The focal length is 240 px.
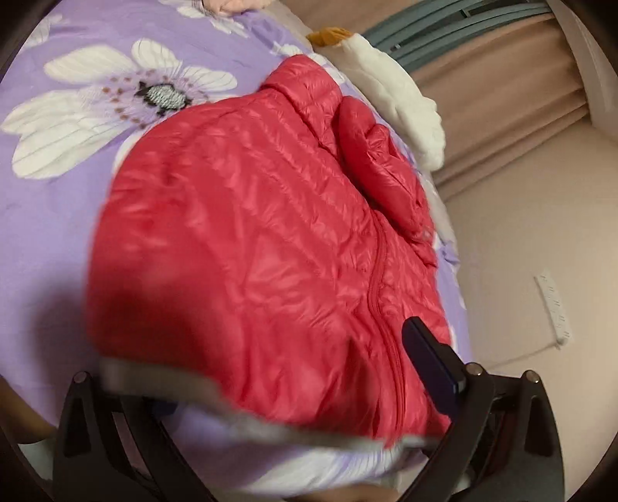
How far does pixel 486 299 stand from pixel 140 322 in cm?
122.1

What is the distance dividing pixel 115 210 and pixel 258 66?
352 mm

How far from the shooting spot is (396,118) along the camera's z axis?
0.559 metres

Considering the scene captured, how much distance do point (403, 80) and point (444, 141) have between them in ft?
0.814

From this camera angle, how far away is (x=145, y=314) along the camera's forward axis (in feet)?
0.210

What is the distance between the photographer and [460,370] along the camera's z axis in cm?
6.6

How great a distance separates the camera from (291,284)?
12.1 centimetres

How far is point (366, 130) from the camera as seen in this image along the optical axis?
0.811 feet

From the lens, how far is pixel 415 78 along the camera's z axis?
3.067 ft

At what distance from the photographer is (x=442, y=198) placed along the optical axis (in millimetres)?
1438

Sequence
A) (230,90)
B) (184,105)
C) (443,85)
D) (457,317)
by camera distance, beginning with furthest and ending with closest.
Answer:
(443,85), (457,317), (230,90), (184,105)

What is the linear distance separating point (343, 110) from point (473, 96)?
1.336 metres

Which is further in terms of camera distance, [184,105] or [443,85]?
[443,85]

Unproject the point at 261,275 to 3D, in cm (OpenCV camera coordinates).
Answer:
(-2.4, 1.1, 11.2)

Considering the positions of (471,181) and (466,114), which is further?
(471,181)

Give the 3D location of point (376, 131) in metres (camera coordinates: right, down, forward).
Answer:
(0.083, -0.152, 0.259)

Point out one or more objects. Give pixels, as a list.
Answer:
- red puffer jacket (263, 247)
- purple floral bedspread (50, 201)

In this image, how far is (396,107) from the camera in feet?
1.766
